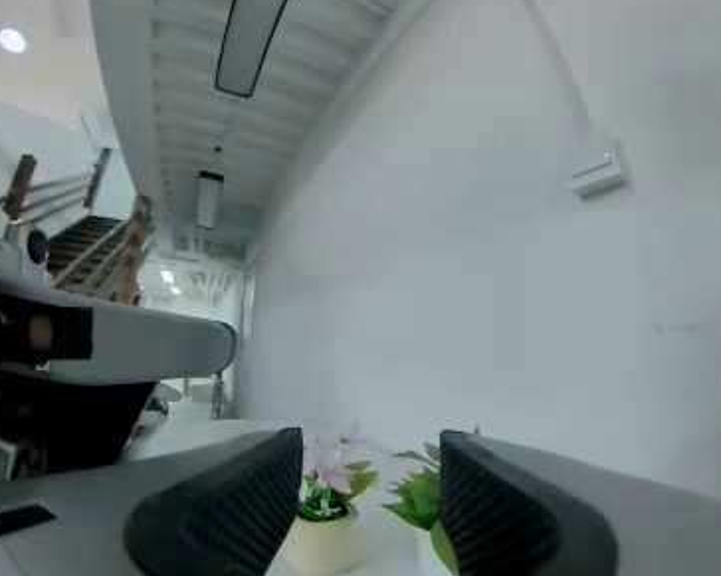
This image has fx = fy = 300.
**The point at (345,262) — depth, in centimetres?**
120.8 centimetres.

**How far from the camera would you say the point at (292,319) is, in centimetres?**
Estimated at 180.0 centimetres.

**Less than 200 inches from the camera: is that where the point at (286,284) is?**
Yes.

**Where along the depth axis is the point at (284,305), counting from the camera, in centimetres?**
It's about 199.6 centimetres away.

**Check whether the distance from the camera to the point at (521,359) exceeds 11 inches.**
Yes.

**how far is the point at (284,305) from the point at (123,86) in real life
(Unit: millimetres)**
About 1765 millimetres apart.

